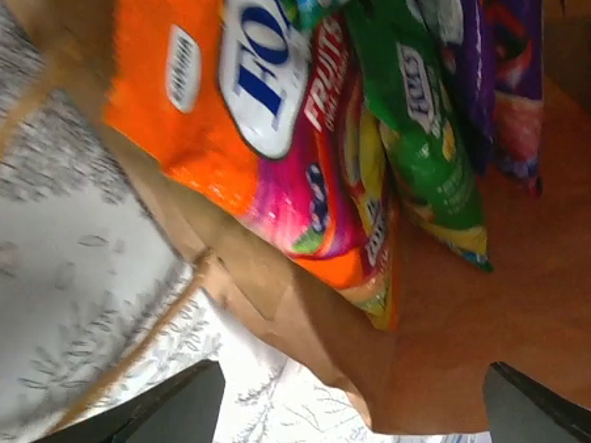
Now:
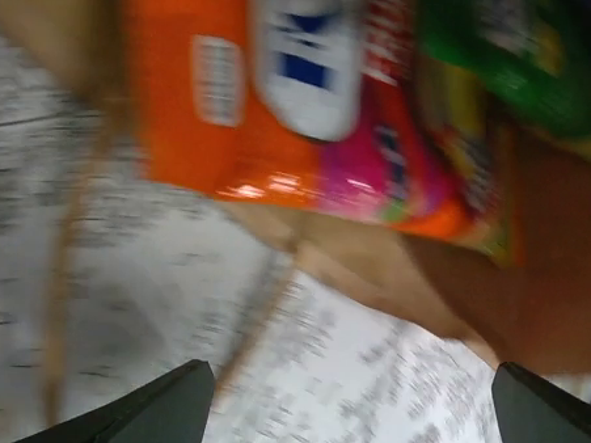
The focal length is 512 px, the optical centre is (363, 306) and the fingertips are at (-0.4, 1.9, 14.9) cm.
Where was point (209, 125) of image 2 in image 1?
[171, 104]
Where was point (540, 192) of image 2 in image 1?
[412, 268]
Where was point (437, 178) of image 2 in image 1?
[346, 224]
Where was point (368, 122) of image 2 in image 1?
[300, 153]
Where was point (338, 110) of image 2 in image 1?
[278, 133]
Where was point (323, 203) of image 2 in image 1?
[252, 213]
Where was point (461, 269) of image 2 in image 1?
[342, 323]
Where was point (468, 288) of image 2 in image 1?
[347, 342]
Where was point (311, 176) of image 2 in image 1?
[249, 182]
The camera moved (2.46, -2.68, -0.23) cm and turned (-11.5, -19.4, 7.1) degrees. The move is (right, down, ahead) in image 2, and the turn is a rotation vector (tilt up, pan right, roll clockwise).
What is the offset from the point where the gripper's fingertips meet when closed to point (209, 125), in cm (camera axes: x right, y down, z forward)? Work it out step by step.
Same point in image 1: (171, 104)
Lens distortion: small
With the camera's turn undone = (171, 104) rotated by (11.5, 19.4, -7.1) degrees = (314, 11)
Parallax in y = 11 - 125 = -114 px
Pixels from centre = 11 - 306 = -295 px
Depth = (focal length * move down - pixels from centre * move ahead) / parallax = (512 * (-2.68) - (-295) * (-0.23)) / (-114) = (-1372.16 - 67.85) / (-114) = -1440.01 / (-114) = 12.6 cm
Right of the camera = (x - centre x) * depth / focal length = (209 - 363) * 12.6 / 512 = -3.8 cm
Down from the camera = (y - centre y) * depth / focal length = (125 - 306) * 12.6 / 512 = -4.5 cm
Offset = (right, down, depth) - fingertips = (-3.8, -4.5, 12.6) - (-0.4, 1.9, 14.9) = (-3.4, -6.4, -2.3) cm
Is that point where the fingertips would close? no
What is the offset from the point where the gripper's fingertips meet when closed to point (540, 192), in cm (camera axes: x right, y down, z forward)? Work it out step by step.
Same point in image 1: (412, 268)
Lens distortion: small
With the camera's turn undone = (412, 268) rotated by (11.5, 19.4, -7.1) degrees = (593, 133)
Parallax in y = 133 - 192 = -59 px
Pixels from centre = 133 - 306 = -173 px
Depth = (focal length * move down - pixels from centre * move ahead) / parallax = (512 * (-2.68) - (-173) * (-0.23)) / (-59) = (-1372.16 - 39.79) / (-59) = -1411.95 / (-59) = 23.9 cm
Right of the camera = (x - centre x) * depth / focal length = (540 - 363) * 23.9 / 512 = 8.3 cm
Down from the camera = (y - centre y) * depth / focal length = (192 - 306) * 23.9 / 512 = -5.3 cm
Offset = (right, down, depth) - fingertips = (8.3, -5.3, 23.9) - (-0.4, 1.9, 14.9) = (8.7, -7.2, 9.0) cm
Is that point where the fingertips would close? no
